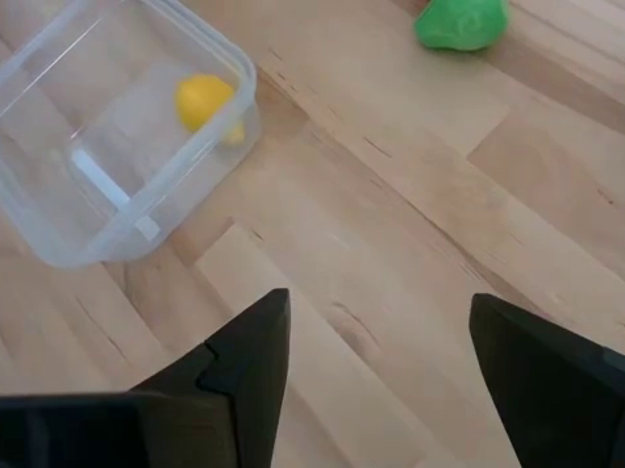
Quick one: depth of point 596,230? The camera sees point 596,230 at a depth of 24.5 cm.
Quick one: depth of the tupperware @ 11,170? The camera sees the tupperware @ 11,170 at a depth of 30.9 cm.
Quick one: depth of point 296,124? The camera sees point 296,124 at a depth of 31.9 cm.
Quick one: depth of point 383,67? The camera sees point 383,67 at a depth of 31.5 cm.
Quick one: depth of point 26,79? The camera sees point 26,79 at a depth of 31.8 cm.
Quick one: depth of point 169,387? The camera sees point 169,387 at a depth of 6.1 cm.
